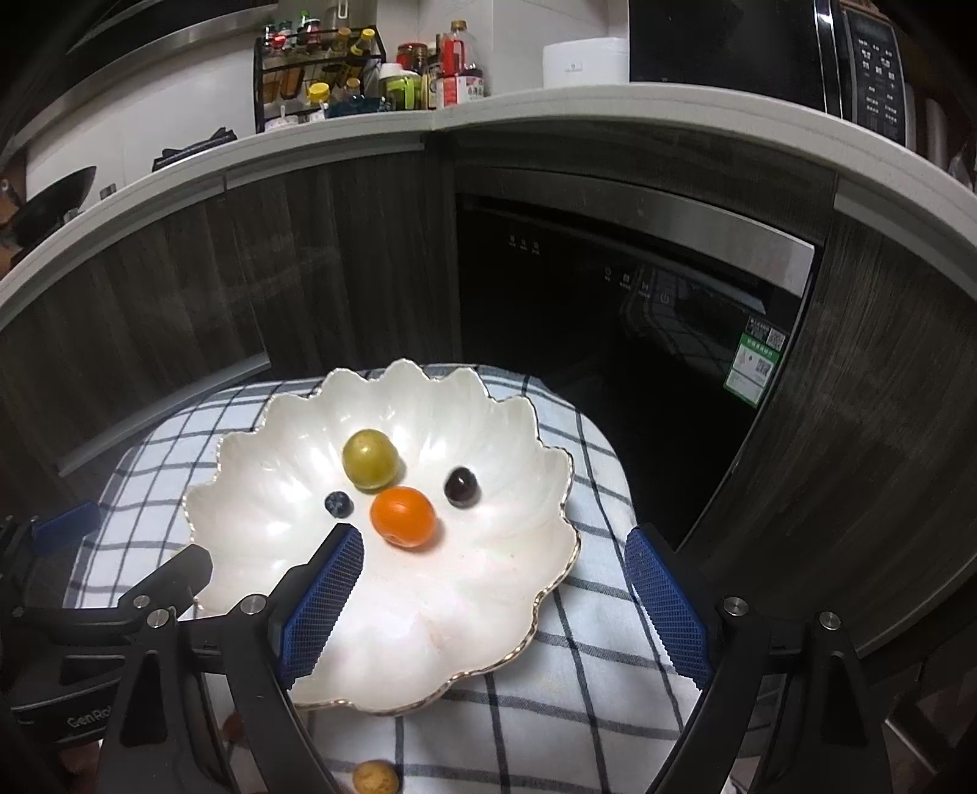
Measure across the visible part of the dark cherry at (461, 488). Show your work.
True span ≈ 3.3 cm
Opposite edges: (452, 470), (471, 507)
Span in pixels = √((471 − 452)² + (507 − 470)²) = 42 px
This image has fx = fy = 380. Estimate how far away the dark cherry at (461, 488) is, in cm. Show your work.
Distance from the camera = focal length × true span ÷ span in pixels = 380 × 3.3 ÷ 42 = 29.9 cm
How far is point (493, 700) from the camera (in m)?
0.182
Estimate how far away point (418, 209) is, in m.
0.631
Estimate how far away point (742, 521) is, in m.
0.378
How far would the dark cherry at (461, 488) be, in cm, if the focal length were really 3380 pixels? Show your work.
Distance from the camera = focal length × true span ÷ span in pixels = 3380 × 3.3 ÷ 42 = 265.6 cm
